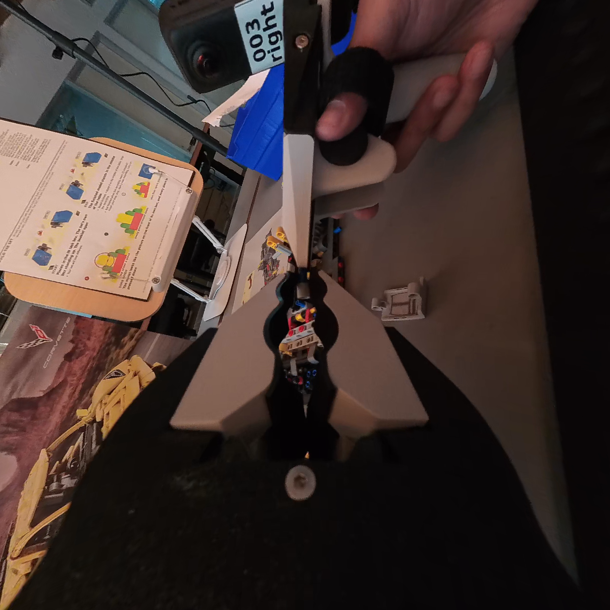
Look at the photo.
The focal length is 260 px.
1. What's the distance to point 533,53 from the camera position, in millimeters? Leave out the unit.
146
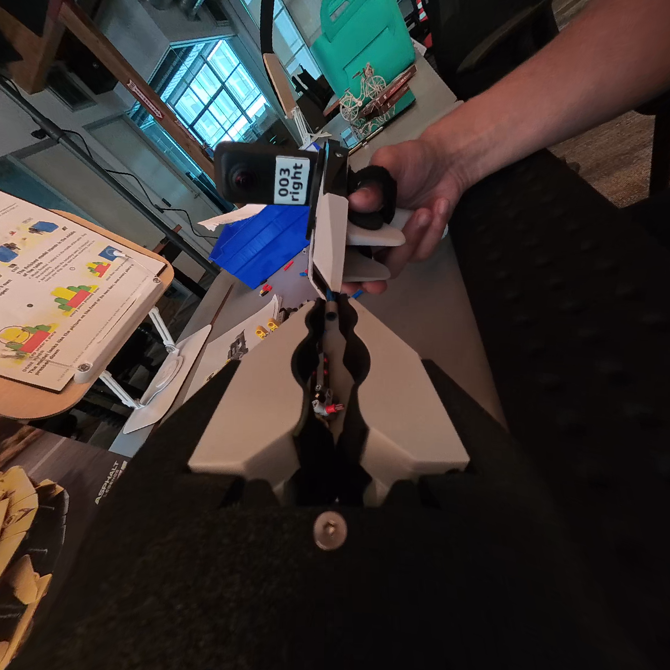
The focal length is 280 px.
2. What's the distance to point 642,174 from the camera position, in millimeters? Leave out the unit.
998
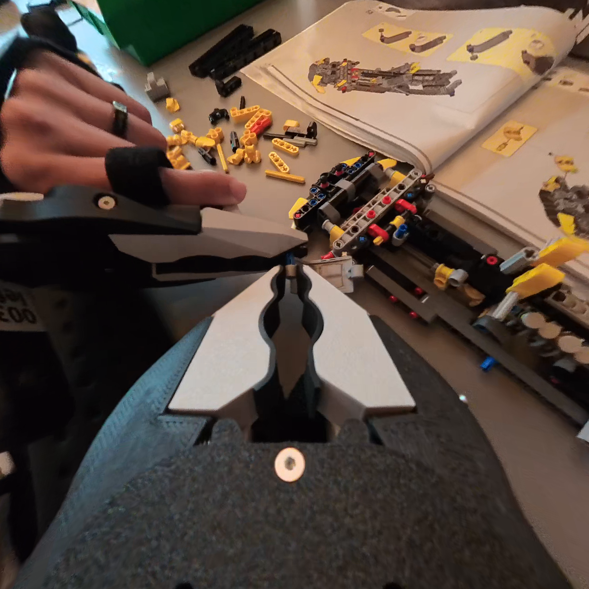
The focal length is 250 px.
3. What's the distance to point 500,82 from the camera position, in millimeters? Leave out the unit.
207
